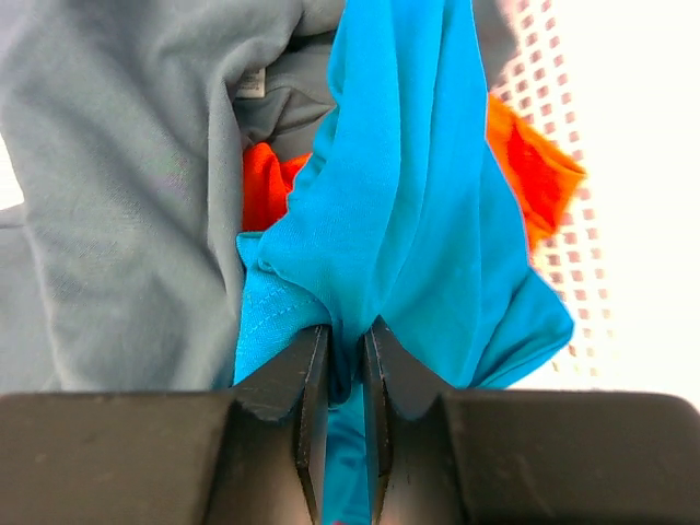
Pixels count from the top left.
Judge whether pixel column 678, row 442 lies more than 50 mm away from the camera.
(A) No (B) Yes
A
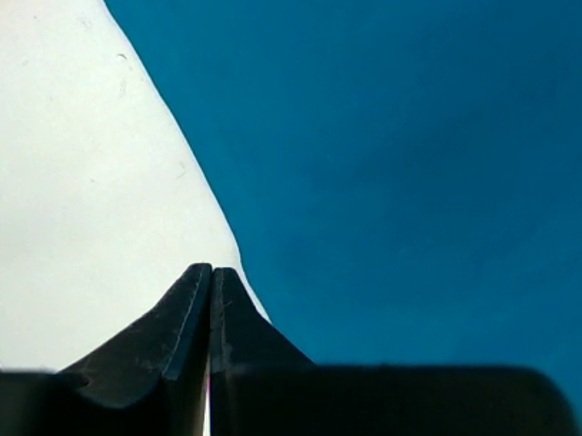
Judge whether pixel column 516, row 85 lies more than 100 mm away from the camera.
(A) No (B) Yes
B
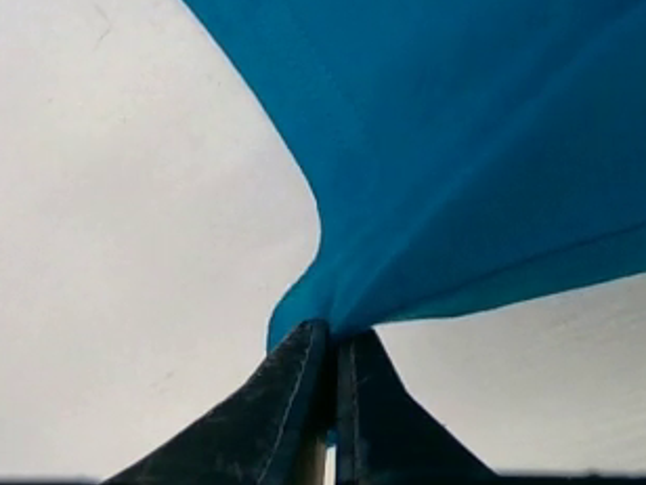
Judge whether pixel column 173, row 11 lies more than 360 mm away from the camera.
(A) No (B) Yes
A
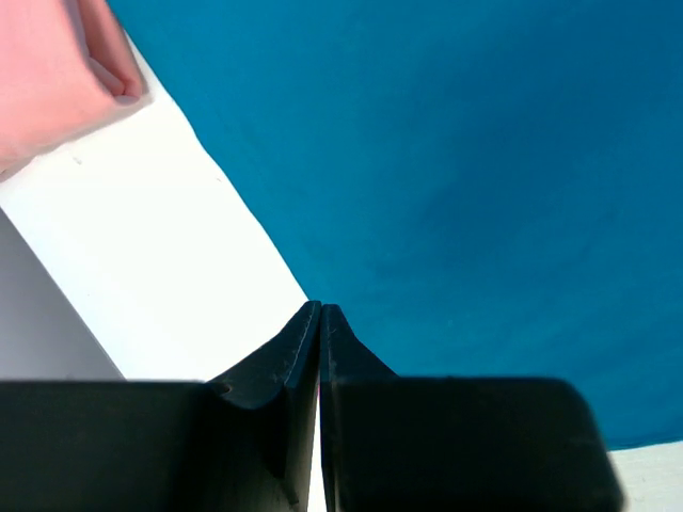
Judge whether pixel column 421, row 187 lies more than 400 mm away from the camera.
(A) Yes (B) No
B
